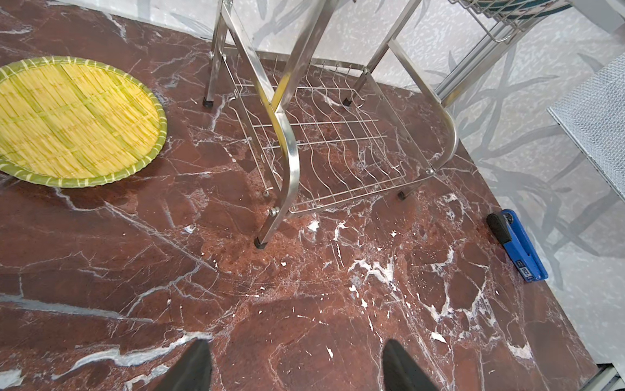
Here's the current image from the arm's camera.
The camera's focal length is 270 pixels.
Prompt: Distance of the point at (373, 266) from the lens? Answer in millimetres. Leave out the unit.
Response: 425

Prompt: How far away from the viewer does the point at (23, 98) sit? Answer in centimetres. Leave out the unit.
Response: 29.6

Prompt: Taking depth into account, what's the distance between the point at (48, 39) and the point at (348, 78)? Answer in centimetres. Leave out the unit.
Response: 55.0

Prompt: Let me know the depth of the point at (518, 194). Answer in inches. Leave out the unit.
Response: 28.8

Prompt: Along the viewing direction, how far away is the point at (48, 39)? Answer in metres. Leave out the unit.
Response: 0.358

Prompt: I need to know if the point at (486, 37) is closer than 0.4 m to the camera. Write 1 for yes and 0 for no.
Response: 0

